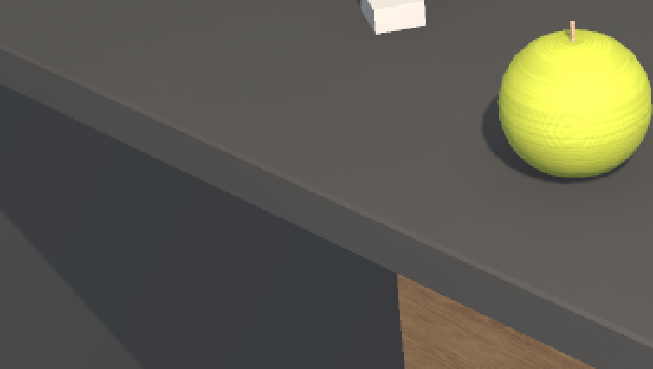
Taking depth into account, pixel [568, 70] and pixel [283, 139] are 17.7 centimetres apart.
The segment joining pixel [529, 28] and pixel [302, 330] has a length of 73.7 centimetres.
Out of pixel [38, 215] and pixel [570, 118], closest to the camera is pixel [570, 118].
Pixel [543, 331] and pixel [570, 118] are 10.7 centimetres apart.
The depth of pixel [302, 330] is 185.7 centimetres.
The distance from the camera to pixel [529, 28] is 116.8 centimetres.
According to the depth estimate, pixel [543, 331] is 94.3 centimetres from the camera.
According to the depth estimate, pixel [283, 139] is 107.9 centimetres from the camera.
